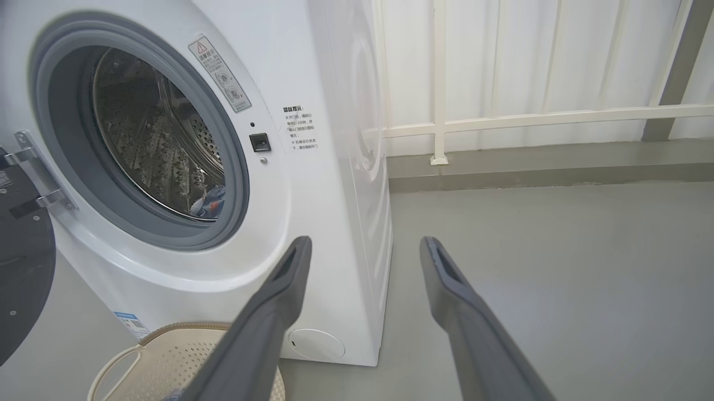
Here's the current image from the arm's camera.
> What's the depth of the point at (x=135, y=139) in this frame? Use inches. Just the number.
19.2
> Camera distance of the point at (x=80, y=142)? Use inches. Just the number.
15.6
> Can you tell how far the white railing seen at (x=502, y=121) is from the camera? Use inches. Just the number.
36.9
> which one closer to camera, the point at (x=174, y=196) or the point at (x=633, y=185)?
point at (x=174, y=196)
> the point at (x=509, y=226) or the point at (x=464, y=122) nearer to camera
point at (x=509, y=226)
